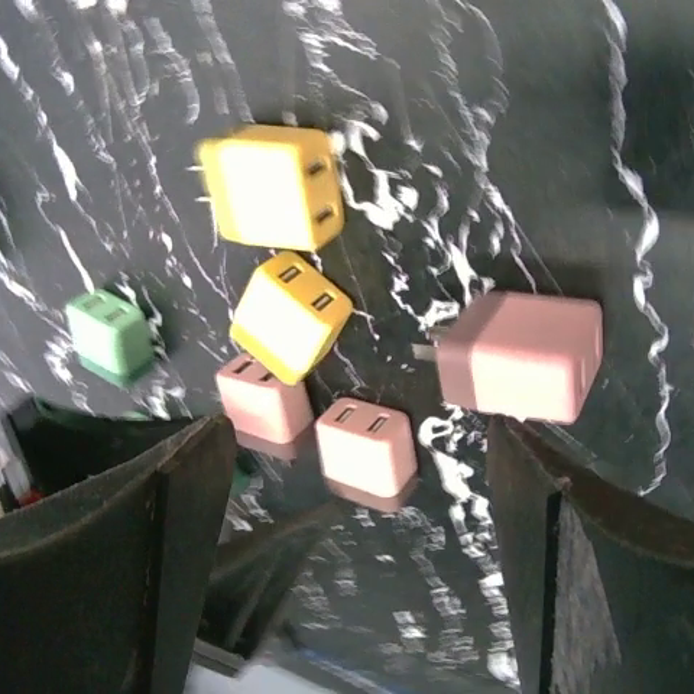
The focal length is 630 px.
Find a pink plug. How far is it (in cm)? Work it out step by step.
Location: (365, 440)
Edges: (317, 436), (415, 461)
Apparent size = √((415 − 317)² + (461 − 436)²) = 101 px
Actual size ≈ 4.8 cm
Depth = focal length × actual size ÷ apparent size = 630 × 4.8 ÷ 101 = 29.9 cm
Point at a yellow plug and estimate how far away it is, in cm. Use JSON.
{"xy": [292, 311], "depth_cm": 25.6}
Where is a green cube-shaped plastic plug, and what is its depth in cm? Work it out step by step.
Location: (110, 331)
Edges: (97, 292), (128, 385)
Apparent size = √((128 − 97)² + (385 − 292)²) = 98 px
Actual size ≈ 5.7 cm
Depth = focal length × actual size ÷ apparent size = 630 × 5.7 ÷ 98 = 36.6 cm
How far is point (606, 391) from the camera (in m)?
0.23
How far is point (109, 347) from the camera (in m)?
0.35
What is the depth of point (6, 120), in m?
0.33
